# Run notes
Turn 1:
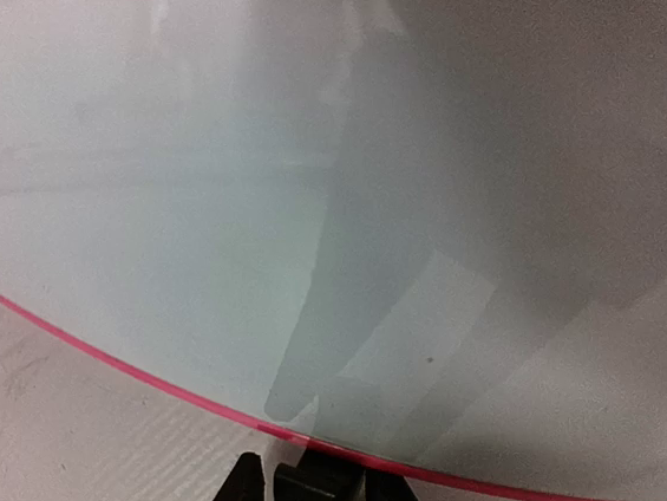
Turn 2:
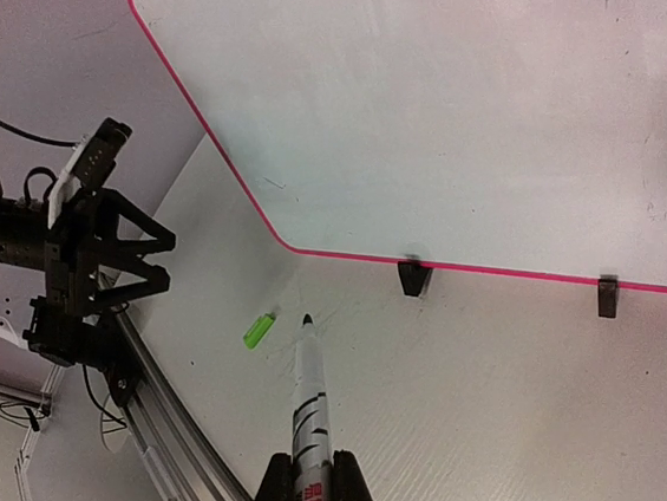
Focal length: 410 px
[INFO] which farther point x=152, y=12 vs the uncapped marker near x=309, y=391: Point x=152, y=12.
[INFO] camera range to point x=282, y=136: 29.9 cm.
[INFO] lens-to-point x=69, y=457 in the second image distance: 54.3 cm.
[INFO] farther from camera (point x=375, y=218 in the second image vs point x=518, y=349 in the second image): Point x=375, y=218 in the second image.
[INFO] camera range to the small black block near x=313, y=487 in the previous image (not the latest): 8.3 cm.
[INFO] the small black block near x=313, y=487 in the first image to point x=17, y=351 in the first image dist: 13.3 cm.
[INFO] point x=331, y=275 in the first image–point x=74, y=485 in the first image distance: 11.3 cm.
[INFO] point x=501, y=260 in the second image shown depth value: 27.8 cm.
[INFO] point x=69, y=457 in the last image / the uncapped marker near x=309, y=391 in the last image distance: 70.9 cm.
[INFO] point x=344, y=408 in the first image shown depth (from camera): 10.1 cm.
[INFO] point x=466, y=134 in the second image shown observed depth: 22.0 cm.
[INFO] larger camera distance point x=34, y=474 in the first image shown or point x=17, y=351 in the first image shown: Point x=17, y=351 in the first image shown.
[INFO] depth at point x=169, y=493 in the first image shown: 9.9 cm.
